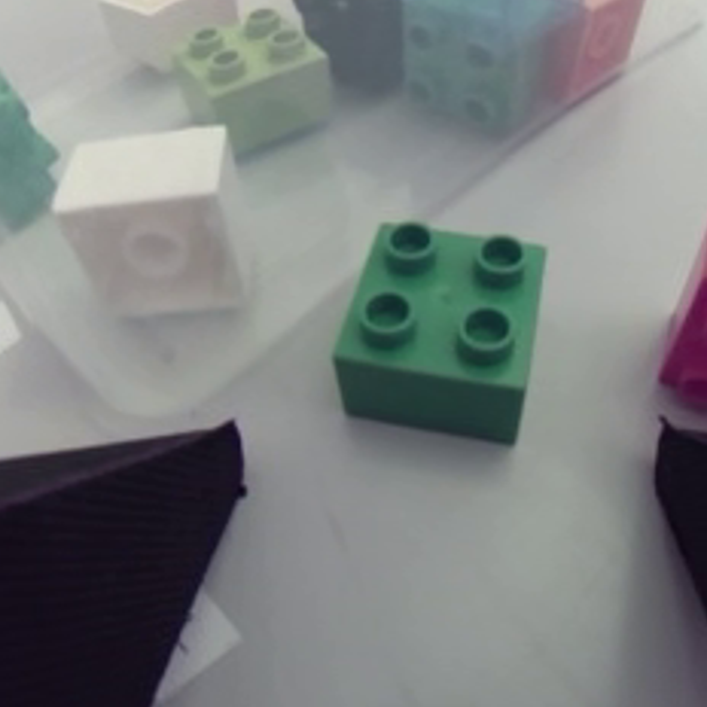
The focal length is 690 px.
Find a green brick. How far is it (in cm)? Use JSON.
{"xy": [440, 324], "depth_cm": 11.3}
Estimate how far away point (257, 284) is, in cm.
11.9
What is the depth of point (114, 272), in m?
0.093
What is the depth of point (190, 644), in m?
0.093
